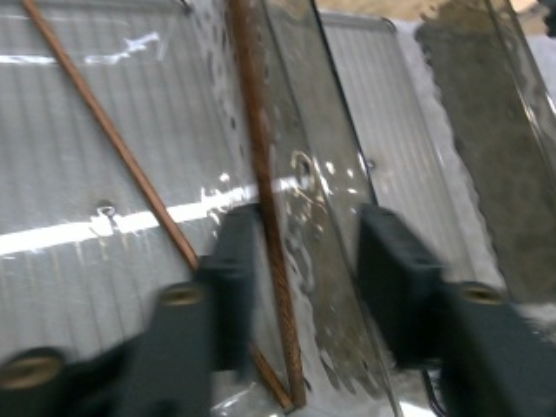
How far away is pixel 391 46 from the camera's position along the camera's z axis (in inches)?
12.49

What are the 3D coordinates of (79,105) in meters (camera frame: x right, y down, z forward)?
(-0.103, -0.054, 0.194)

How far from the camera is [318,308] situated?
17.4 cm

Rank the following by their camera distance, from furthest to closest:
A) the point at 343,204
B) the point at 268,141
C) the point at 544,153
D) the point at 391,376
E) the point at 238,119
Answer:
the point at 544,153 → the point at 238,119 → the point at 268,141 → the point at 343,204 → the point at 391,376

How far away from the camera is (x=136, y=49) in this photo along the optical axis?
0.216m

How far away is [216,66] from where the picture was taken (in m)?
0.221

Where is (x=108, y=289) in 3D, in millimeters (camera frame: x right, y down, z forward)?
(-80, 38, 178)

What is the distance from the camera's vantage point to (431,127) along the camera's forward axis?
0.308 m

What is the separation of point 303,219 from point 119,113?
116 mm

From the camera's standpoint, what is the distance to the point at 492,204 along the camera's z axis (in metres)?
0.274

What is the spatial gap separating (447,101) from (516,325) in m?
0.279

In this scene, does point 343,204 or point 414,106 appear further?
point 414,106

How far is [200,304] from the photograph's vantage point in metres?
0.068

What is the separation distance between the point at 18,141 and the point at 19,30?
0.062 metres

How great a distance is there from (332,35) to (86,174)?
207 millimetres

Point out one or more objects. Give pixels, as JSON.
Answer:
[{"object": "thin brown stick", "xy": [266, 209]}]

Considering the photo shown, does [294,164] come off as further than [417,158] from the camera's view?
No

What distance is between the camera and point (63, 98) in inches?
7.54
